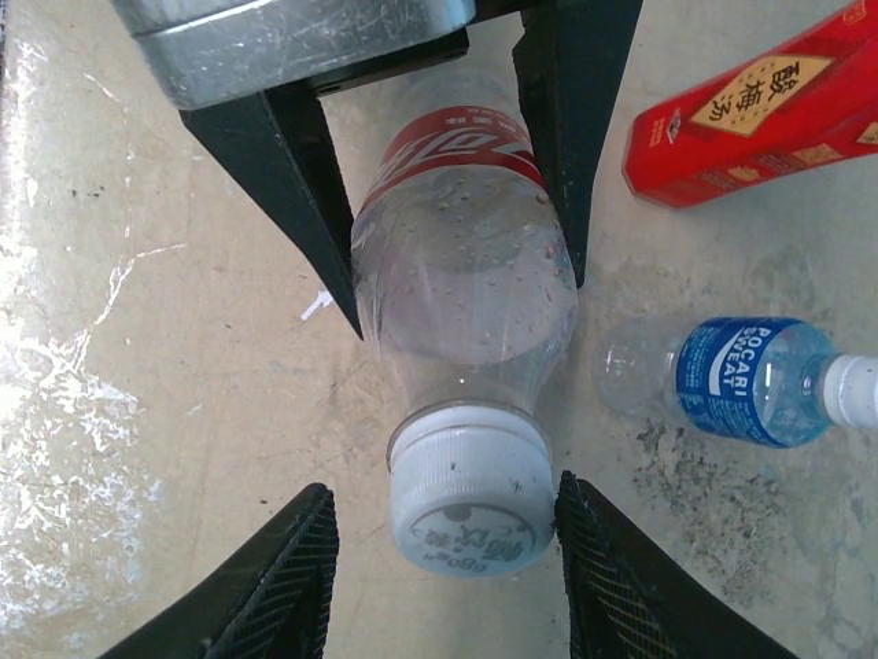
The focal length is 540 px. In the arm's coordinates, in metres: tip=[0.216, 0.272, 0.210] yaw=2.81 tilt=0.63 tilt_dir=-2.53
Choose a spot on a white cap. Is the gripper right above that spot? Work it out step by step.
White cap: at (471, 514)
Spot straight below the gripper: (447, 509)
Offset right in the picture ≈ 0.002 m
Offset up in the picture ≈ 0.000 m
Picture right, in the arm's axes = (cos(yaw), sin(yaw)) = (cos(2.81), sin(2.81)) = (-0.946, 0.326)
Picture up, in the arm's axes = (-sin(yaw), cos(yaw)) = (-0.326, -0.946)
Move = offset right × picture right + offset up × picture up = 0.002 × (-0.946, 0.326) + 0.000 × (-0.326, -0.946) = (-0.002, 0.001) m
Goal = tip + move = (0.216, 0.272) + (-0.002, 0.001) = (0.214, 0.273) m
Length of the move = √((-0.002)² + 0.001²) = 0.002 m
Lined up (within 0.02 m)? 0.002 < 0.02, so yes
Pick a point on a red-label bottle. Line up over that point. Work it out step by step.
Red-label bottle: at (460, 220)
Spot straight below the gripper: (447, 509)
Offset right in the picture ≈ 0.017 m
Offset up in the picture ≈ 0.059 m
Picture right, in the arm's axes = (cos(yaw), sin(yaw)) = (cos(2.81), sin(2.81)) = (-0.946, 0.326)
Picture up, in the arm's axes = (-sin(yaw), cos(yaw)) = (-0.326, -0.946)
Move = offset right × picture right + offset up × picture up = 0.017 × (-0.946, 0.326) + 0.059 × (-0.326, -0.946) = (-0.035, -0.050) m
Goal = tip + move = (0.216, 0.272) + (-0.035, -0.050) = (0.181, 0.222) m
Length of the move = √((-0.035)² + (-0.050)²) = 0.061 m
Lined up before moving (within 0.02 m)? 0.061 ≥ 0.02, so no
